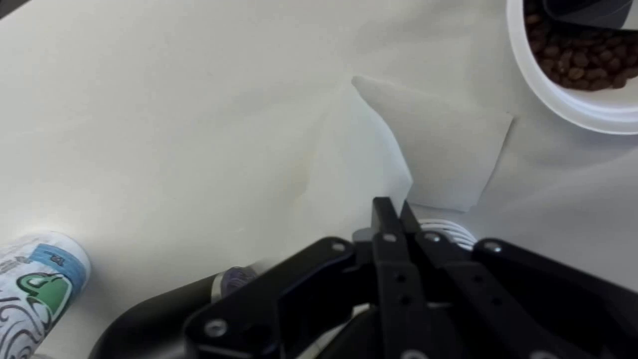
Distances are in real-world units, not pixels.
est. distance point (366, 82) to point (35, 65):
21.8 centimetres
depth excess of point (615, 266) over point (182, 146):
4.0 centimetres
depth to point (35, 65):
24.0 centimetres
